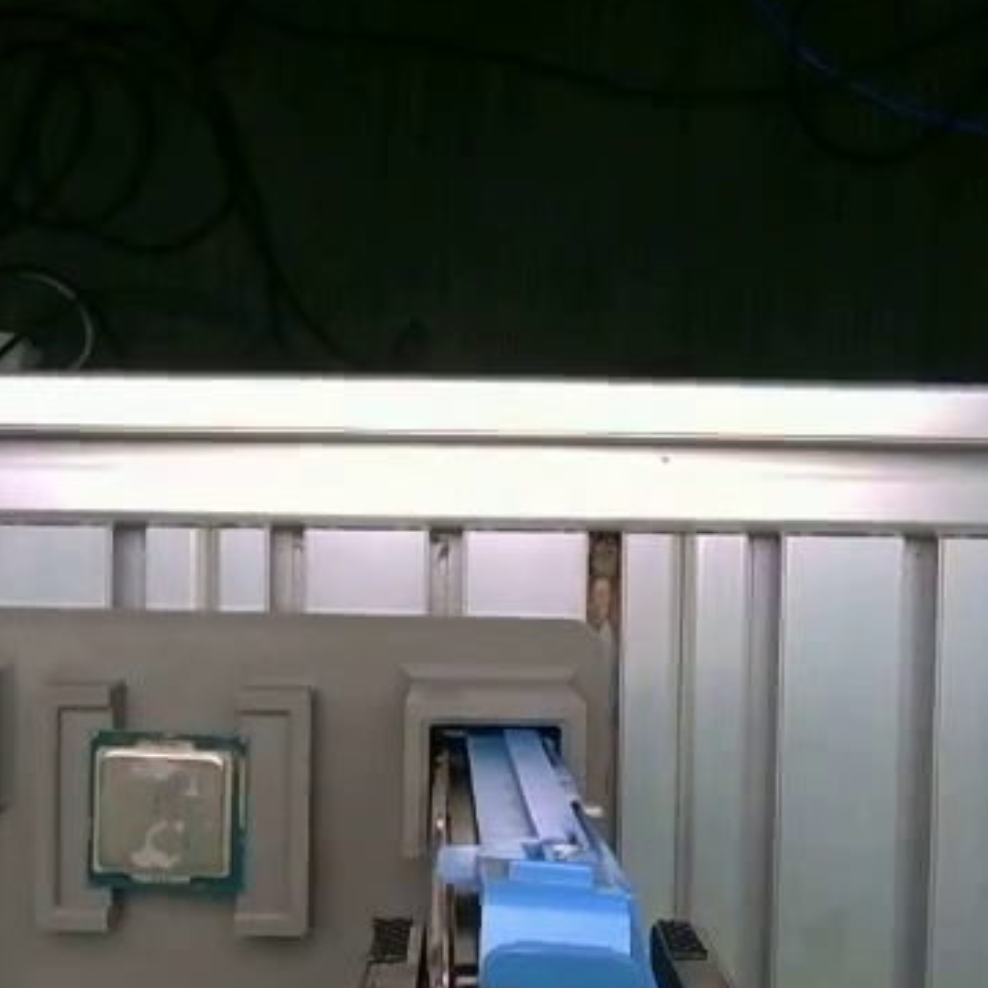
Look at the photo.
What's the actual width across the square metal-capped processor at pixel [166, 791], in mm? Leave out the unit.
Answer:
35
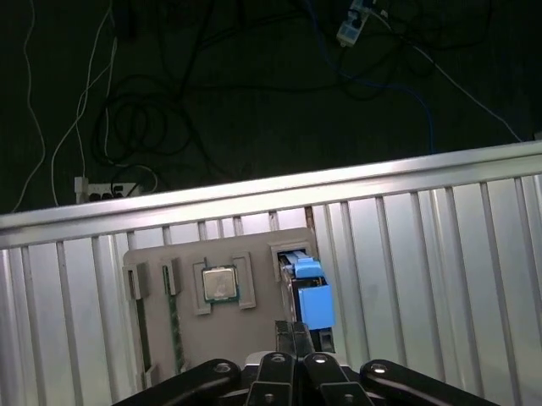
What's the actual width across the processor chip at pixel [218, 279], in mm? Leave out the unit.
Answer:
34
